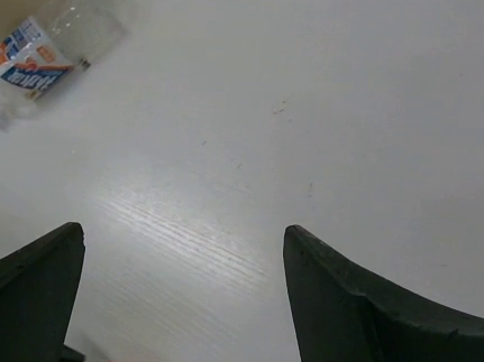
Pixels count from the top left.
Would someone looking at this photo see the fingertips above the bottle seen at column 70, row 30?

No.

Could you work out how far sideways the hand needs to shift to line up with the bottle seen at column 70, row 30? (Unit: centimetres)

Left: 14.7 centimetres.

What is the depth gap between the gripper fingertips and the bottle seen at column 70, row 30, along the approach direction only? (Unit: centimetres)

37.9 centimetres.

